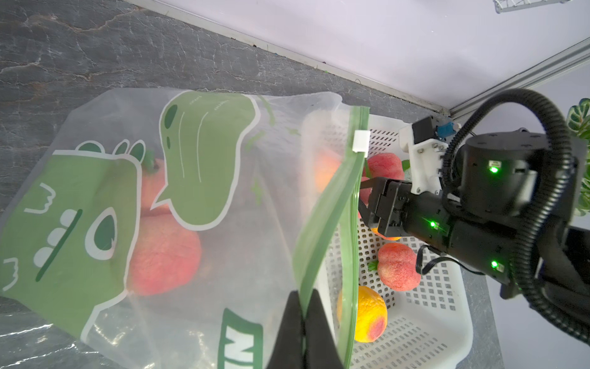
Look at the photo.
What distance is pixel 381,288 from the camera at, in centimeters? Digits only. 39.1
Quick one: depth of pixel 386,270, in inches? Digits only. 14.1
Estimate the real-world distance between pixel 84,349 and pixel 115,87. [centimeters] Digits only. 28.9
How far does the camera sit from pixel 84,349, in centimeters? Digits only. 22.6
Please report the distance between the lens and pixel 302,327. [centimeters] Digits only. 7.5
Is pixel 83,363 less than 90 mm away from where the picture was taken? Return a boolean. False
